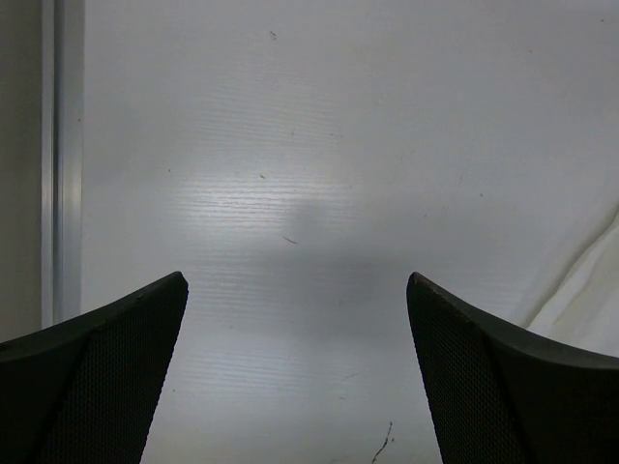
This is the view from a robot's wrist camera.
<question>What distance is the spot at pixel 136,226 from the camera at?</question>
<answer>31.4 centimetres.</answer>
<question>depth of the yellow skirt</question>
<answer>Not found.</answer>
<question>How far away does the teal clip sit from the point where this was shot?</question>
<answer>Not visible.</answer>
<question>Can the camera see the metal edge strip right now? Yes or no?</question>
<answer>Yes.</answer>
